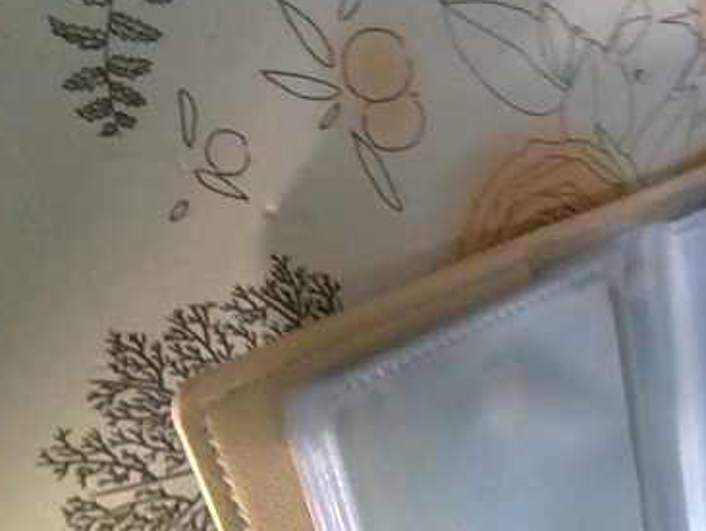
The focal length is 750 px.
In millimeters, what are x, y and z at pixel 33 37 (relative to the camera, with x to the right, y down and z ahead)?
(-36, -26, 93)

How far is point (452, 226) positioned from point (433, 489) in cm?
4.0

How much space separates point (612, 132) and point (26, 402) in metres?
0.10

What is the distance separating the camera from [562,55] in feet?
0.39

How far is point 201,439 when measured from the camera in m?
0.10

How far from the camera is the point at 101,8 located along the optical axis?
9.5 cm

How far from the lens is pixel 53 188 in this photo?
0.315 ft

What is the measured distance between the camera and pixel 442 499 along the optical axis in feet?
0.37

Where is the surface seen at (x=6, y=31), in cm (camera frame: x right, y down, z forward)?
(-3.9, -2.6, 9.2)

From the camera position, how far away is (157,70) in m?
0.10

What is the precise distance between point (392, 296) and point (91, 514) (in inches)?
2.03

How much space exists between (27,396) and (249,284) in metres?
0.03

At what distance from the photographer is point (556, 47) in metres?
0.12

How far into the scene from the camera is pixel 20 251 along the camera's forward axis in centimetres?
9.6

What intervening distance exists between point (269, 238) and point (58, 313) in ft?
0.09

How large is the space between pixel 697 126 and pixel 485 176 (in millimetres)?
47

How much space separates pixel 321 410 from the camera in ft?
0.34

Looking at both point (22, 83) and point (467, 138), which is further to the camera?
point (467, 138)

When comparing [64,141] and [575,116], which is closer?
[64,141]

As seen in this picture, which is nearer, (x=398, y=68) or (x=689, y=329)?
(x=398, y=68)

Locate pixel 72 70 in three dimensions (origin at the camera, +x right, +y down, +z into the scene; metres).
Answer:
(-0.033, -0.023, 0.095)
